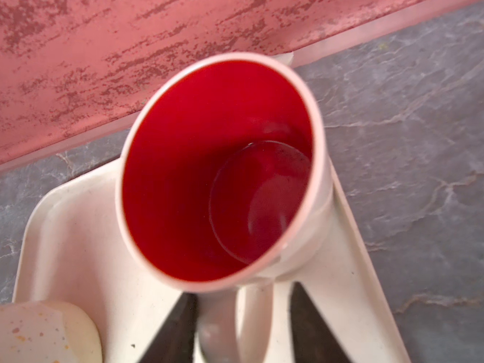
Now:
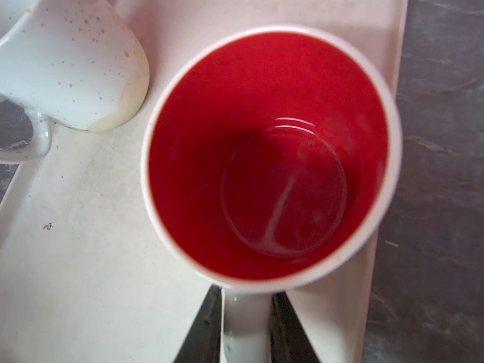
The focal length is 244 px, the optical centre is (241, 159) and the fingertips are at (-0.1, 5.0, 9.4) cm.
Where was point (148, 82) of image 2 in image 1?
[100, 356]
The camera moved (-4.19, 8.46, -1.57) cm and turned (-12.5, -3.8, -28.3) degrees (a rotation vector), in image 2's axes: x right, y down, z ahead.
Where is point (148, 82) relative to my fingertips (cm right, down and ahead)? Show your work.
Same point in image 1: (100, 356)
Lens distortion: small, but non-square pixels can throw off triangulation
Depth by eye ~ 19.5 cm
Right of the camera ~ -7.4 cm
Down from the camera ~ -5.8 cm
From the fingertips = (right, down, depth) - fingertips = (-7.4, -5.8, 19.5) - (-0.1, 5.0, 9.4) = (-7.3, -10.8, 10.1) cm
Between the fingers? no
